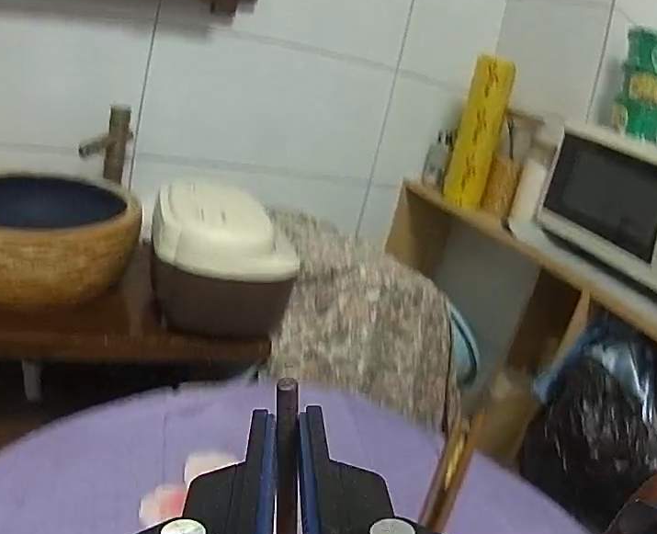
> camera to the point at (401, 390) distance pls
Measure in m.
~1.067 meters.
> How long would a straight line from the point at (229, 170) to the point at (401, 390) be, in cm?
~62.2 centimeters.
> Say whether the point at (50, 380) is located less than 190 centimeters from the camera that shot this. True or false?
True.
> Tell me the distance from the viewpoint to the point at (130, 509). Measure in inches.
~19.6 inches.
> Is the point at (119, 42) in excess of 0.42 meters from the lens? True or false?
True.
